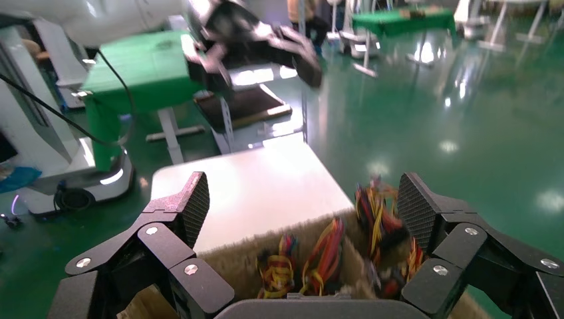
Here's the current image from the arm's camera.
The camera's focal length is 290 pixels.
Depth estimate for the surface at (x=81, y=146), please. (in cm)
183.8
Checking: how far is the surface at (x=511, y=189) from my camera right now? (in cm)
177.7
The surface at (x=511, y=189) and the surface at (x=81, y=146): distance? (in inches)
107.0
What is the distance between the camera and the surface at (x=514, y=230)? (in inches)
60.0
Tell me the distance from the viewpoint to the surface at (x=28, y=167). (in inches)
62.3
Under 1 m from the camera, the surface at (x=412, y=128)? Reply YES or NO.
NO
